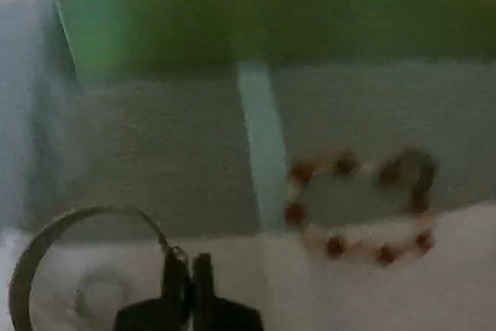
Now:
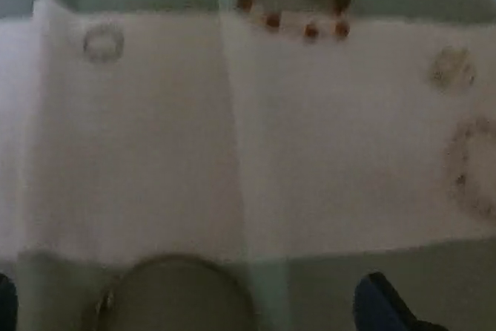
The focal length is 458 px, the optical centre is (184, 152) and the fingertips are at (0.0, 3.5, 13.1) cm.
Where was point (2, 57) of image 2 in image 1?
out of view
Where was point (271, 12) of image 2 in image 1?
[333, 232]
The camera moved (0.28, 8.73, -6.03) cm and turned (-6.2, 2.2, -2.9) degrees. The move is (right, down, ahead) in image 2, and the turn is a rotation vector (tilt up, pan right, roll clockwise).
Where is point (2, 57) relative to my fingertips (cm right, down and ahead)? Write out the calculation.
Match in image 1: out of view, so can't triangulate
Depth by eye ≈ 21.4 cm
Right of the camera ≈ -9.1 cm
Down from the camera ≈ -4.8 cm
Offset = (right, down, depth) - fingertips = (-9.1, -4.8, 21.4) - (0.0, 3.5, 13.1) = (-9.1, -8.3, 8.3) cm
Between the fingers? no
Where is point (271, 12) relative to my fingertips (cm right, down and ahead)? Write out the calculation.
Match in image 1: (333, 232)
Lens distortion: small
Corrected for the turn = (333, 232) rotated by (6.2, -2.2, 2.9) degrees = (309, 188)
Parallax in y = 188 - 12 = 176 px
Pixels from centre = 188 - 152 = 36 px
Depth = (focal length × move down - pixels from centre × move ahead) / parallax = (458 × 8.73 - 36 × (-6.03)) / 176 = (3998.34 - (-217.08)) / 176 = 4215.42 / 176 = 24.0 cm
Right of the camera ≈ 4.8 cm
Down from the camera ≈ -7.6 cm
Offset = (right, down, depth) - fingertips = (4.8, -7.6, 24.0) - (0.0, 3.5, 13.1) = (4.8, -11.1, 10.9) cm
Between the fingers? no
